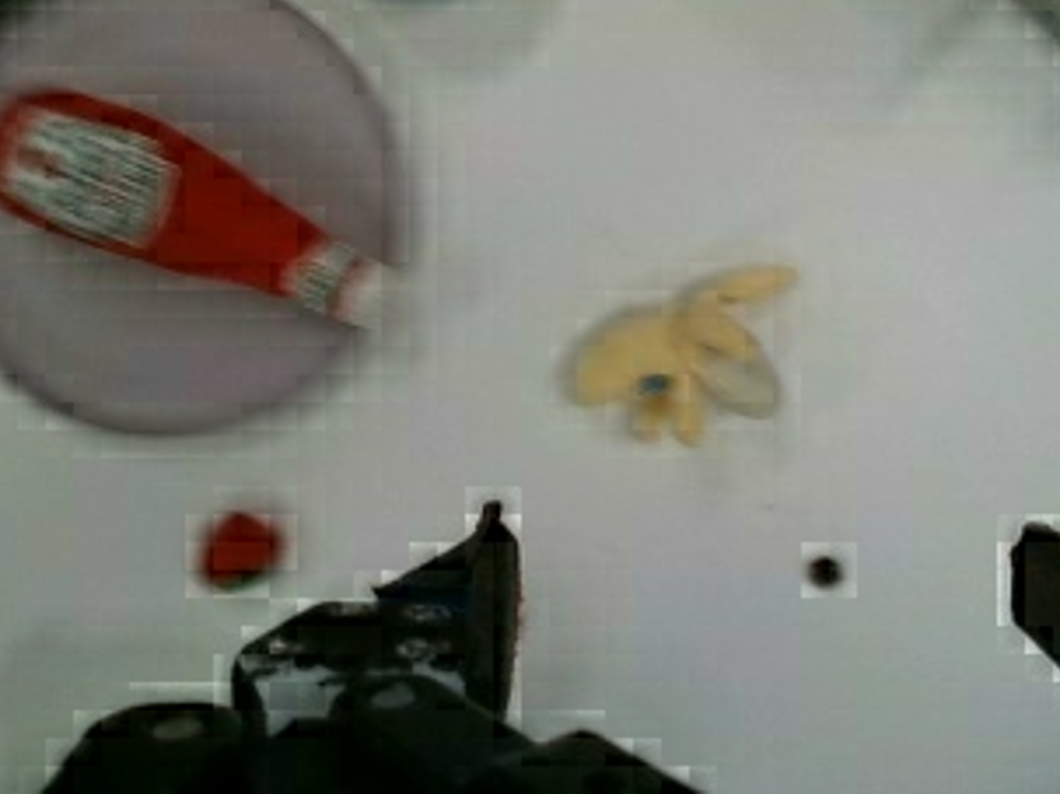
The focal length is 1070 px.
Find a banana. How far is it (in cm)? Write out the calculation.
Pixel: (676, 365)
Endpoints: (667, 299), (711, 409)
Apparent span = √((711 − 667)² + (409 − 299)²) = 118 px
True span ≈ 6.7 cm
Distance = focal length × true span / apparent span = 1070 × 6.7 / 118 = 60.8 cm
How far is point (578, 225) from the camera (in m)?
0.609
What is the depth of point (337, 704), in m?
0.106
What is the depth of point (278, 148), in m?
0.576
